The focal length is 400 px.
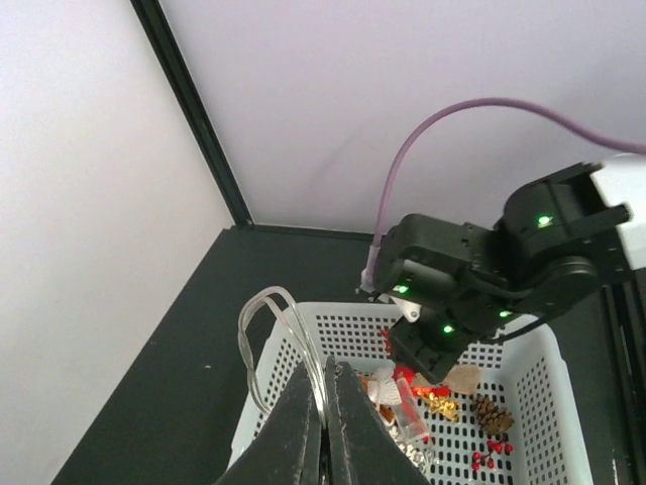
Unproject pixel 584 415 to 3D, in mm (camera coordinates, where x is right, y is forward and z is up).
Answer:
(322, 484, -211)

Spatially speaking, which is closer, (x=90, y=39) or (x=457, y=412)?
(x=457, y=412)

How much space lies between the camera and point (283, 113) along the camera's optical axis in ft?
2.315

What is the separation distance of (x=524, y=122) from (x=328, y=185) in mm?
361

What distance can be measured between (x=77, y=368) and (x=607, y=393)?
72.8 cm

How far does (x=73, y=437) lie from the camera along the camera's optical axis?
0.579m

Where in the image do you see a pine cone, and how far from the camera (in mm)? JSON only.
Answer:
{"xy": [493, 414], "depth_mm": 477}

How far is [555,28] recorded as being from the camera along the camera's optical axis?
0.489 metres

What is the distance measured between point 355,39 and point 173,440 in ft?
2.088

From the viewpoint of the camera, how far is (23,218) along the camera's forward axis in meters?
0.490

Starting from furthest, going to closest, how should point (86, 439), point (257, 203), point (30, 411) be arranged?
point (257, 203)
point (86, 439)
point (30, 411)

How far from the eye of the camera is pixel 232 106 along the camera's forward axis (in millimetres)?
728

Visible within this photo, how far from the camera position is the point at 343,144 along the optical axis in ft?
2.336

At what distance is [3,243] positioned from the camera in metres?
0.471

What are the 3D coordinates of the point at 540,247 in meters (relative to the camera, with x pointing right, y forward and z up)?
(0.139, 0.254, -0.001)

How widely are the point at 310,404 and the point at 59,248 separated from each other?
0.589 meters

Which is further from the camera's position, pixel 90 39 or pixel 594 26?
pixel 90 39

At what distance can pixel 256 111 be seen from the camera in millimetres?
719
